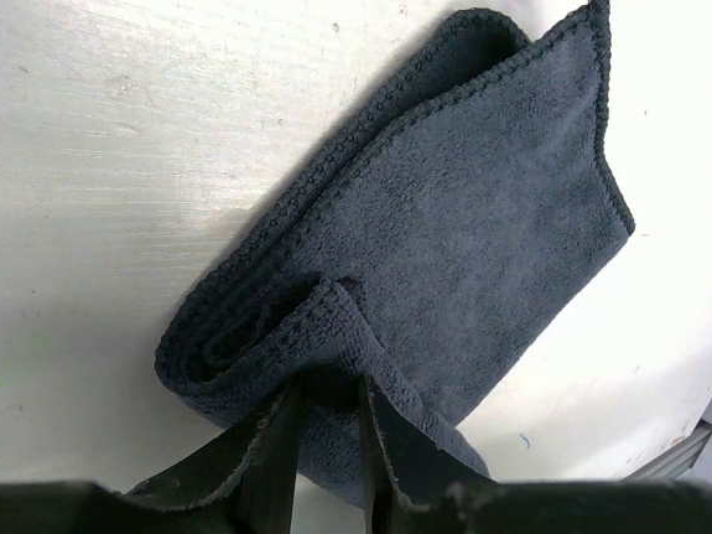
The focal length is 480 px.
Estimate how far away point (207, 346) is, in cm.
13.3
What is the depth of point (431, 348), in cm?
19.3
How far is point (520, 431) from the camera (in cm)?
29.7
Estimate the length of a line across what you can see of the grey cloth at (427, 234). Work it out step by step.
Actual span ≈ 15.1 cm
Edges: (302, 441), (553, 27)
Apparent span = √((553 - 302)² + (441 - 27)²) = 484 px
